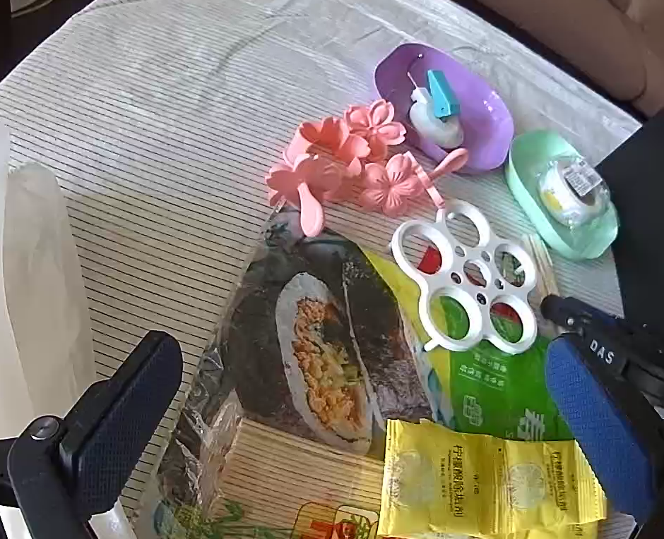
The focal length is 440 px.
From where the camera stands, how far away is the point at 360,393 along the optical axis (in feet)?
0.727

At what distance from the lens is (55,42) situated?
0.786 feet

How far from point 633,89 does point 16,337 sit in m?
1.267

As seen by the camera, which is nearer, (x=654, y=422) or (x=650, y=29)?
(x=654, y=422)

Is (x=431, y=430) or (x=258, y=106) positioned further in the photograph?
(x=258, y=106)

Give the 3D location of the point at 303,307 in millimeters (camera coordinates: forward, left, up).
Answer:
(230, 15, -20)

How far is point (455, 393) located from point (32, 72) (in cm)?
34.5

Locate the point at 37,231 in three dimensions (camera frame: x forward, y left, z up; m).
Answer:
(0.167, 0.136, 0.013)

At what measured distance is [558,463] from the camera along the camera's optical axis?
216 mm

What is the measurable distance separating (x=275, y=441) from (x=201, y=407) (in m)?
0.037

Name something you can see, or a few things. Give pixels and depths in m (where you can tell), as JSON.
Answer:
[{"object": "sushi kit package", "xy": [324, 362], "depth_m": 0.222}, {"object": "white ring mould", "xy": [441, 342]}]

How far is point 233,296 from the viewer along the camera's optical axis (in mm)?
219

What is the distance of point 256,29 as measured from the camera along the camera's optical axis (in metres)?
0.315

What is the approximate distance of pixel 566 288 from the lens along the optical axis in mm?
321

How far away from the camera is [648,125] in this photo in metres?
0.346

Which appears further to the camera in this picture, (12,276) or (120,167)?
(120,167)

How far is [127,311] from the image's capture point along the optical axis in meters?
0.199

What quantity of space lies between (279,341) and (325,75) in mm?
216
